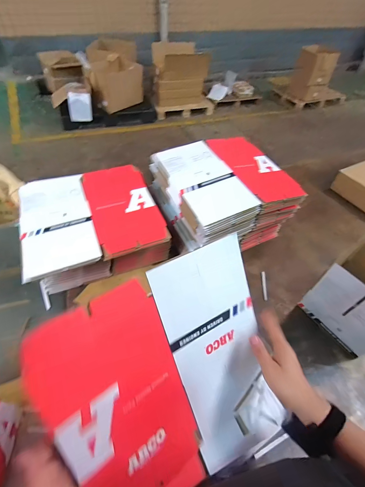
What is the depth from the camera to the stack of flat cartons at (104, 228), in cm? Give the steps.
Edge pixels: (22, 282), (165, 220)
Physical span across the view ≈ 46.1 cm
Span in pixels = √((165 − 22)² + (282 − 220)²) = 156 px
Focal length ≈ 250 px
Distance = focal length × physical span ÷ span in pixels = 250 × 46.1 ÷ 156 = 73.9 cm
